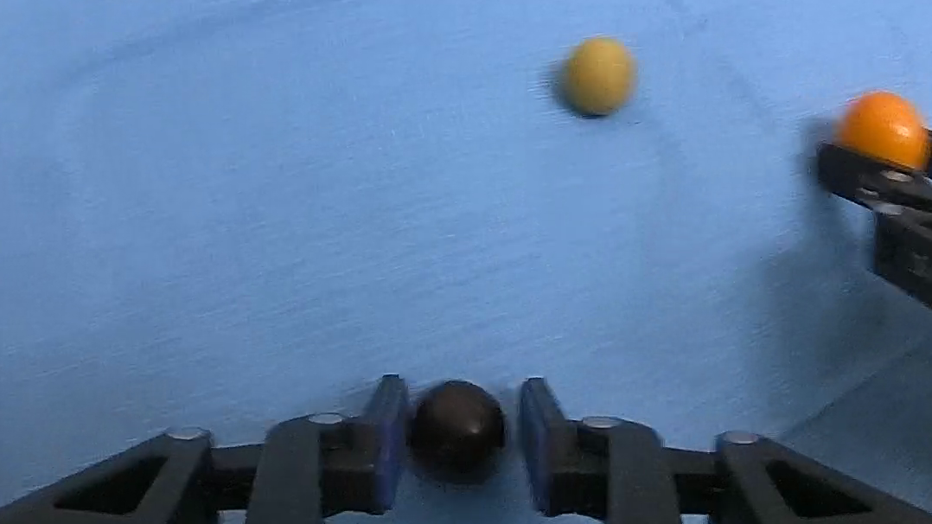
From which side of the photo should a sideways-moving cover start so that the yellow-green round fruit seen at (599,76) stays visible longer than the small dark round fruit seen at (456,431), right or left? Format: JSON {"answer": "left"}
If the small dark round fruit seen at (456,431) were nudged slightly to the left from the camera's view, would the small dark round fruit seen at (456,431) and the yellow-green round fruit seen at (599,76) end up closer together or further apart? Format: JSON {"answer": "further apart"}
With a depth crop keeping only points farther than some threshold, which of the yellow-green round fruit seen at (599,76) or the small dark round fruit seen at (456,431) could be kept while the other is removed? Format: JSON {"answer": "the yellow-green round fruit"}
